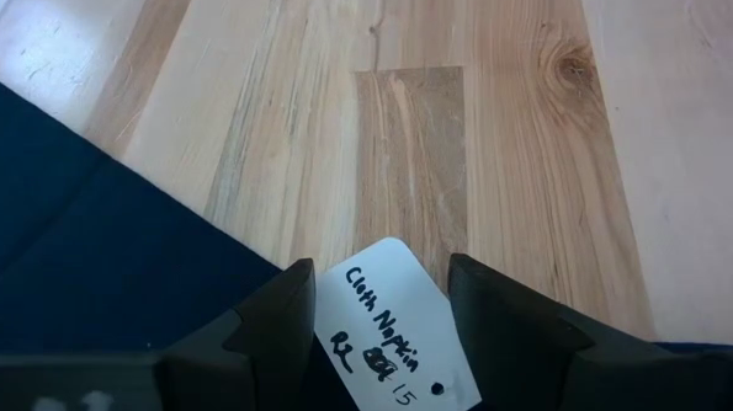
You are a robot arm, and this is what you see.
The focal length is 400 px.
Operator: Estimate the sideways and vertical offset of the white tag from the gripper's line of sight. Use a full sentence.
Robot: In its own frame, the gripper should go toward the white tag by 0.1 cm right and 0.8 cm down.
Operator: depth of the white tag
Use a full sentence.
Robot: The z-distance from the camera to the white tag is 10.5 cm.
